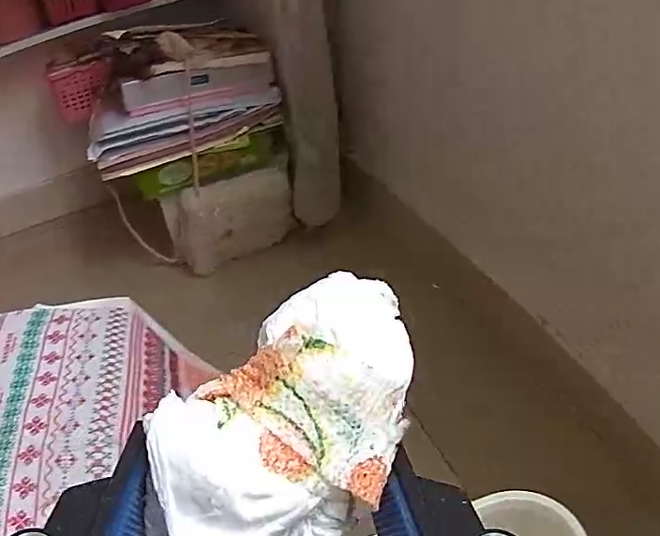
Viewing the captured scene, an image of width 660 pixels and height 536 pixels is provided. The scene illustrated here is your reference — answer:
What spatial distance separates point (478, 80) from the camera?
0.66 m

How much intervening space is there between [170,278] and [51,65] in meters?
0.52

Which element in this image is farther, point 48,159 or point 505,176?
point 48,159

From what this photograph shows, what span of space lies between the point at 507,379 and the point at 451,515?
2.257 feet

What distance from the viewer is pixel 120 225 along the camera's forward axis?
46.13 inches

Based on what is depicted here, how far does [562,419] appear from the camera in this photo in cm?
66.7

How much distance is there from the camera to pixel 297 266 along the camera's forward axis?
0.98m

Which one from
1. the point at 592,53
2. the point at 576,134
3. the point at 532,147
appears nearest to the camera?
the point at 592,53

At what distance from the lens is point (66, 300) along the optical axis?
3.237ft

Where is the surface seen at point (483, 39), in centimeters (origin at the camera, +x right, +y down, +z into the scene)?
(18.3, -26.6, 62.3)

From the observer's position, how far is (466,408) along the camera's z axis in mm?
705

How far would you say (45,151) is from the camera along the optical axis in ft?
3.86

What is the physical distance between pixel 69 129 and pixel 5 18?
1.123 ft

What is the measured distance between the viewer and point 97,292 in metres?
0.99

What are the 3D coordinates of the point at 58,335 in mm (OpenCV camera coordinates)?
(-249, 61, 488)

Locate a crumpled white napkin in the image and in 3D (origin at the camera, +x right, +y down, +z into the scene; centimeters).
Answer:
(292, 433), at (-0.6, 2.7, 9.3)

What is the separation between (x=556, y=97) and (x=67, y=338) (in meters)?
0.53

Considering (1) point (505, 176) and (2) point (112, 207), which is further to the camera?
(2) point (112, 207)
